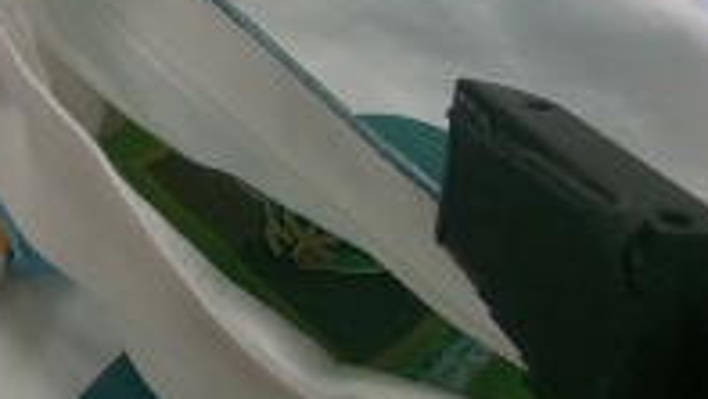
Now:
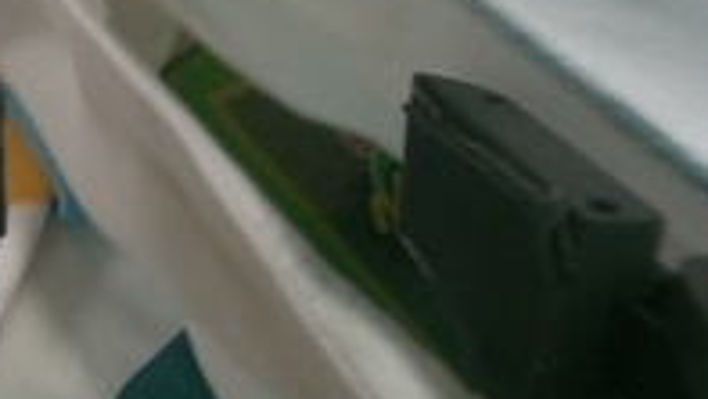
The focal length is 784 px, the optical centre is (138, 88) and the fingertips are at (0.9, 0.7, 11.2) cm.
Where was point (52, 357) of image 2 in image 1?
[16, 383]
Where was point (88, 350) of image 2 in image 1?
[47, 376]
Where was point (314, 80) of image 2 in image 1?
[209, 137]
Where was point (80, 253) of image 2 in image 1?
[36, 297]
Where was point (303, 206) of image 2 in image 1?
[211, 239]
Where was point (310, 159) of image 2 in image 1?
[217, 205]
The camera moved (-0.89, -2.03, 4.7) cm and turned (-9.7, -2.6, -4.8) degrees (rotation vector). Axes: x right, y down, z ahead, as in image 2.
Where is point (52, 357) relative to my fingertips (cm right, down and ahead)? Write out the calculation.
Match in image 1: (16, 383)
Lens distortion: small
With the camera's turn undone = (16, 383) rotated by (9.7, 2.6, 4.8) degrees = (39, 229)
Shift in y = 229 - 357 = -128 px
Pixels from centre = 229 - 88 = 141 px
Depth = (focal length × move down - pixels from centre × move ahead) / shift = (784 × (-2.03) - 141 × 4.7) / (-128) = (-1591.52 - 662.7) / (-128) = -2254.22 / (-128) = 17.6 cm
Right of the camera = (x - centre x) × depth / focal length = (52 - 138) × 17.6 / 784 = -1.9 cm
Down from the camera = (y - centre y) × depth / focal length = (357 - 88) × 17.6 / 784 = 6.0 cm
From the fingertips = (right, down, depth) - fingertips = (-1.9, 6.0, 17.6) - (0.9, 0.7, 11.2) = (-2.8, 5.3, 6.4) cm
Between the fingers? no
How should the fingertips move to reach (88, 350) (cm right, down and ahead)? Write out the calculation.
Match in image 1: (47, 376)
Lens distortion: small
With the camera's turn undone = (47, 376) rotated by (9.7, 2.6, 4.8) degrees = (69, 225)
Shift in y = 225 - 350 = -125 px
Pixels from centre = 225 - 88 = 137 px
Depth = (focal length × move down - pixels from centre × move ahead) / shift = (784 × (-2.03) - 137 × 4.7) / (-125) = (-1591.52 - 643.9) / (-125) = -2235.42 / (-125) = 17.9 cm
Right of the camera = (x - centre x) × depth / focal length = (88 - 138) × 17.9 / 784 = -1.1 cm
Down from the camera = (y - centre y) × depth / focal length = (350 - 88) × 17.9 / 784 = 6.0 cm
From the fingertips = (right, down, depth) - fingertips = (-1.1, 6.0, 17.9) - (0.9, 0.7, 11.2) = (-2.0, 5.3, 6.7) cm
Between the fingers? no
